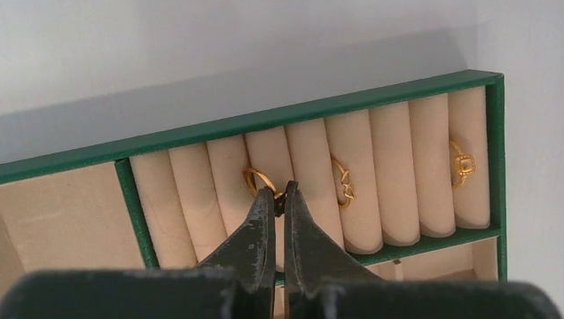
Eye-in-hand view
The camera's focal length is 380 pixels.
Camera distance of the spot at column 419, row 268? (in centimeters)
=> 18.1 cm.
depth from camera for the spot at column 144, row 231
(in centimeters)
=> 16.2 cm.
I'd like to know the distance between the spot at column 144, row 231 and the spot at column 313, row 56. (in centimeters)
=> 10.2 cm.
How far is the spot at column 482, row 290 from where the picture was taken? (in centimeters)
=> 3.2 cm.
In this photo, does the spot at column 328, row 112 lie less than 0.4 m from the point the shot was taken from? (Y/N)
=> Y.
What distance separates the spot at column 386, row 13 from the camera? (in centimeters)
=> 15.4 cm.
